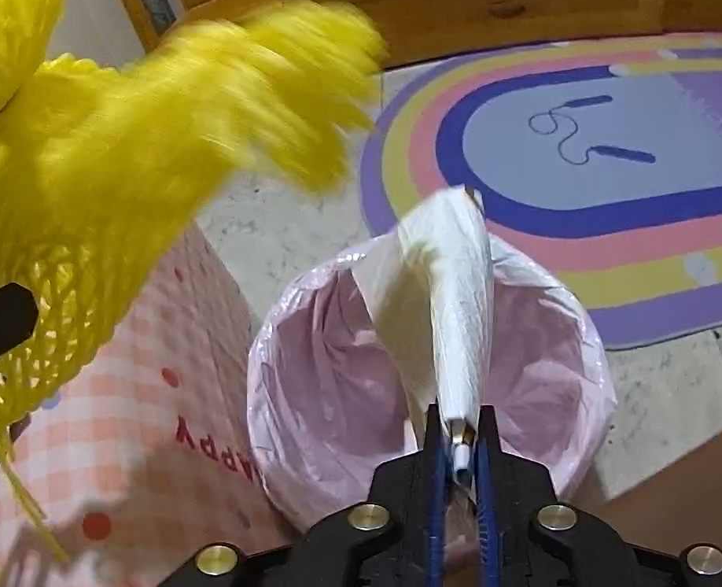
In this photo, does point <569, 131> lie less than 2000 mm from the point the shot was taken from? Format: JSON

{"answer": true}

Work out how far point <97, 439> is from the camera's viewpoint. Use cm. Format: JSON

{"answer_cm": 21.5}

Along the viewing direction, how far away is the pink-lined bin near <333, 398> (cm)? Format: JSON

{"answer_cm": 44.4}

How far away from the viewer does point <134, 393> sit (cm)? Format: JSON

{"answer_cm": 25.5}

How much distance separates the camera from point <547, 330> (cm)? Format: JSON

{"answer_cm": 37.1}

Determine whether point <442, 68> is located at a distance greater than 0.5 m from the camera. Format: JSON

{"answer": true}

